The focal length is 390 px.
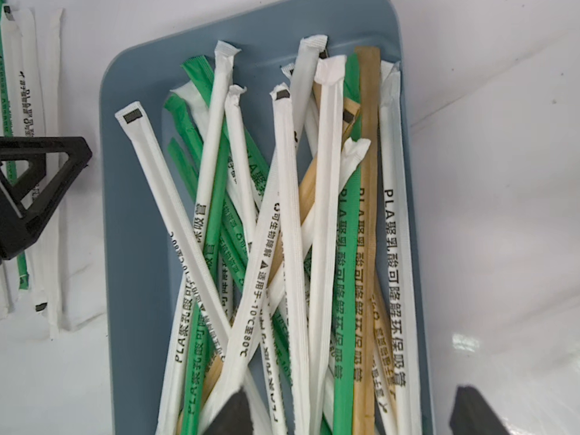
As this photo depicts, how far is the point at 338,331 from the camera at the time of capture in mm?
199

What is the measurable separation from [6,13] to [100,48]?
117 millimetres

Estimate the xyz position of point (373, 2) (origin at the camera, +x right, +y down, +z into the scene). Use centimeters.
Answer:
(4.0, -9.4, 17.7)

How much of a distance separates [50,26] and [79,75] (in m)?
0.054

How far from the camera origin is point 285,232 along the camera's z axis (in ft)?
0.672

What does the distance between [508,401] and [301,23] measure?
0.205 meters

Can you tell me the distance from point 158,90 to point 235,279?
0.121 m

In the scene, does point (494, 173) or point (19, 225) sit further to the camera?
point (19, 225)

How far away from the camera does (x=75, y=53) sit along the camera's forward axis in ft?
1.082

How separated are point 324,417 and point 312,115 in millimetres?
148

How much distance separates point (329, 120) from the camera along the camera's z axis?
19.2 centimetres

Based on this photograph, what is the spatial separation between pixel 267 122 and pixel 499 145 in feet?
0.432

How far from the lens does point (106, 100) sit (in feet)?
0.813

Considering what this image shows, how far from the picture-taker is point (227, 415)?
0.090 meters

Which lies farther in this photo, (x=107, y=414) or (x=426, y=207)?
(x=107, y=414)

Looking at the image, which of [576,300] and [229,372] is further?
[229,372]

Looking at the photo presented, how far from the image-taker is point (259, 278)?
8.26 inches

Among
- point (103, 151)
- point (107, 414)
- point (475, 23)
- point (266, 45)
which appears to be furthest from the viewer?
point (107, 414)

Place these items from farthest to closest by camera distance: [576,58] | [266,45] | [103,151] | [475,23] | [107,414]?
[107,414] → [103,151] → [266,45] → [475,23] → [576,58]

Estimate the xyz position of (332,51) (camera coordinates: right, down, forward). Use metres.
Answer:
(0.025, -0.086, 0.214)

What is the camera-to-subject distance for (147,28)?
0.968 feet

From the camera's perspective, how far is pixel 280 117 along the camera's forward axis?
20.8 cm

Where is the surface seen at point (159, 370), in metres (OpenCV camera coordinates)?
(-0.078, 0.088, 0.262)
